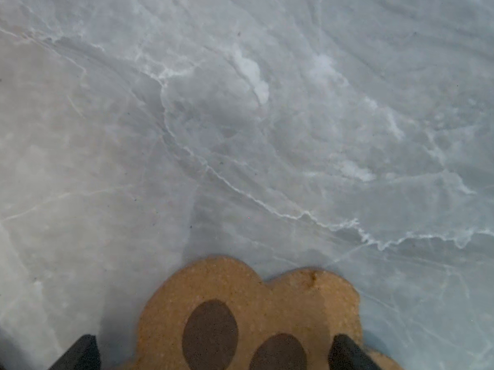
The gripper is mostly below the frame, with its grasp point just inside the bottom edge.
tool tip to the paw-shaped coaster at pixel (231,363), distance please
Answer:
approx 0.011 m
